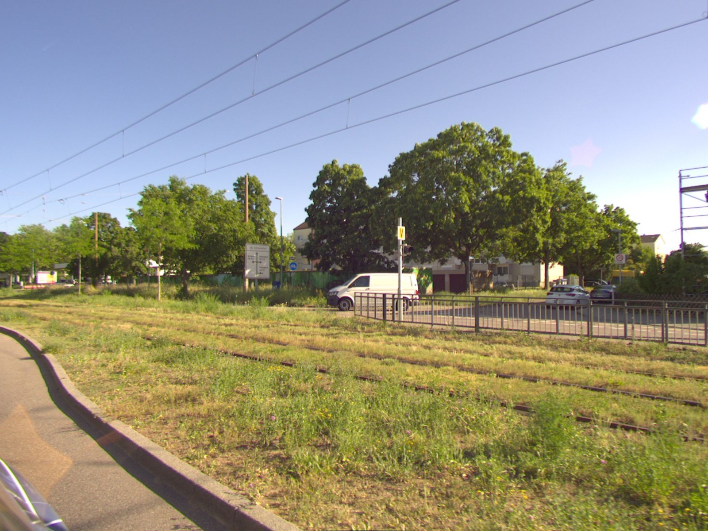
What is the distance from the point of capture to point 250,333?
47.8 feet

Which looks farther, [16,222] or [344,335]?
[16,222]

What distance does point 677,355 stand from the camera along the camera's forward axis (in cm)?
866

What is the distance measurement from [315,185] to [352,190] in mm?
3445

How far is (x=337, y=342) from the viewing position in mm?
11666

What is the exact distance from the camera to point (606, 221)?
173 feet

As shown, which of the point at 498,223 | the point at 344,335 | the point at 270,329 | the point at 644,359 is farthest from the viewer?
the point at 498,223

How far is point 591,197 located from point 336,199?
26646 mm

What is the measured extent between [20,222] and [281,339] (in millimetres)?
27855

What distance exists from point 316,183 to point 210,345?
26947 millimetres

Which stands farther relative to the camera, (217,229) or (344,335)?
(217,229)

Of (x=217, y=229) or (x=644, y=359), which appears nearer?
(x=644, y=359)

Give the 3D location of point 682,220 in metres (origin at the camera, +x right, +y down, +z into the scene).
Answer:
(17.36, -2.31, 22.82)

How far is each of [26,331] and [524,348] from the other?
1551 centimetres

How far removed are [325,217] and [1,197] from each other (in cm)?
2149

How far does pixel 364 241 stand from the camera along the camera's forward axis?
1296 inches

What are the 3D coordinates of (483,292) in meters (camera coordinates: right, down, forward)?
(13.98, 2.83, 47.16)

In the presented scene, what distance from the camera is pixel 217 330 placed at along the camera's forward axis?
1563 cm

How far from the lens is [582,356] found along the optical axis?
874 centimetres

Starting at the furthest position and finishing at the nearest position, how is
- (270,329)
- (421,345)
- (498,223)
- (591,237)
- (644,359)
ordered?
(591,237) → (498,223) → (270,329) → (421,345) → (644,359)

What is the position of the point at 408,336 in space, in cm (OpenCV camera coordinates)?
(154, 194, 1242)

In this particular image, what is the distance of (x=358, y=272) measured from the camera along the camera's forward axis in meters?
34.8

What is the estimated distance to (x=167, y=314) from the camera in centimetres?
2235
